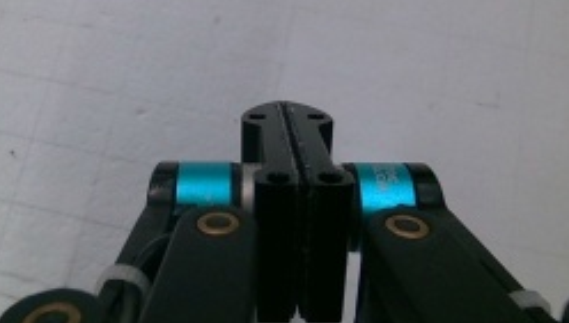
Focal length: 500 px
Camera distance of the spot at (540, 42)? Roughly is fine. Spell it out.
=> one hundred fifty-seven millimetres
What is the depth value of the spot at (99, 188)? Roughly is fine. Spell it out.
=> one hundred forty-three millimetres
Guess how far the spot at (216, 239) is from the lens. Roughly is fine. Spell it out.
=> sixty-nine millimetres
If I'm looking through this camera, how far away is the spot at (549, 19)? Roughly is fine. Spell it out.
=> one hundred fifty-nine millimetres
